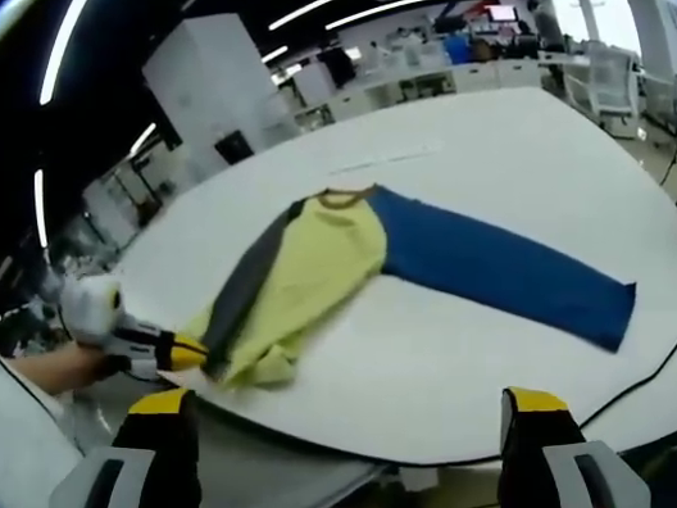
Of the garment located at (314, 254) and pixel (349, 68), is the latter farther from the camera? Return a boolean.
True
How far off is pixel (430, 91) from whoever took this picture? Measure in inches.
About 143.7 inches.
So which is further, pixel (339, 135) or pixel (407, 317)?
Pixel (339, 135).
